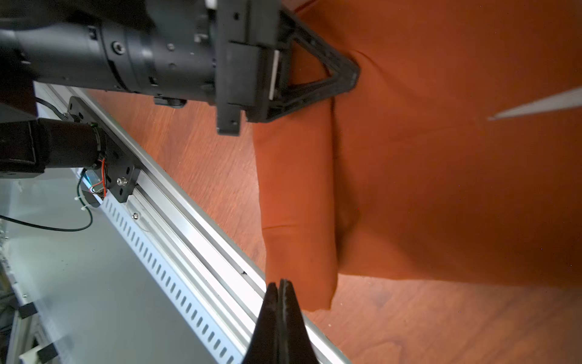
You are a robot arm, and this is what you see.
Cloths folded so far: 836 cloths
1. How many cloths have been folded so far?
836 cloths have been folded so far.
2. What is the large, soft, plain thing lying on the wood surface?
An orange cloth
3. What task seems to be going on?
A robot arm seems to be handling or folding a cloth.
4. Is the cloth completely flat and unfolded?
No, part of it is folded or creased over.
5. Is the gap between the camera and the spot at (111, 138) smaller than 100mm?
No
